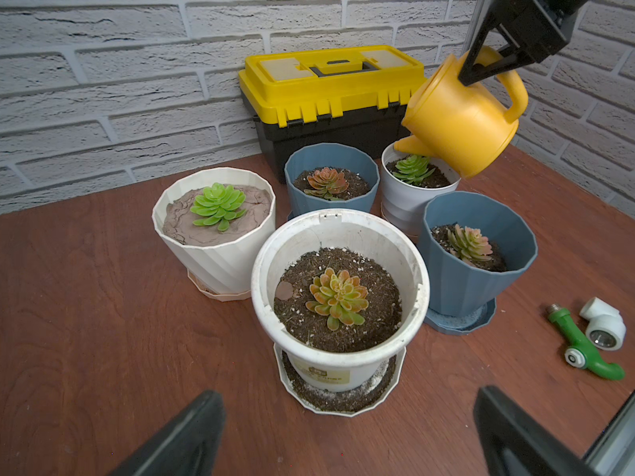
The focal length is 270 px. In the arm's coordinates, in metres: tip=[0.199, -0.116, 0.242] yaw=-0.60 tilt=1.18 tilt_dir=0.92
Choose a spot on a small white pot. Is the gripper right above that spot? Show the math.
Small white pot: pixel (408, 205)
Spot straight below the gripper: (327, 459)
Offset right in the image: about 0.110 m
Offset up in the image: about 0.297 m
Image right, in the arm's axes = (cos(yaw), sin(yaw)) = (cos(-0.60), sin(-0.60)) = (0.825, -0.565)
Image up, in the arm's axes = (-sin(yaw), cos(yaw)) = (0.565, 0.825)
Move = offset right * image right + offset up * image up = 0.110 * (0.825, -0.565) + 0.297 * (0.565, 0.825) = (0.259, 0.183) m
New position = tip + move = (0.199, -0.116) + (0.259, 0.183) = (0.458, 0.067) m
Length of the move = sqrt(0.259^2 + 0.183^2) = 0.317 m
Lined up (within 0.02 m)? 0.317 >= 0.02, so no
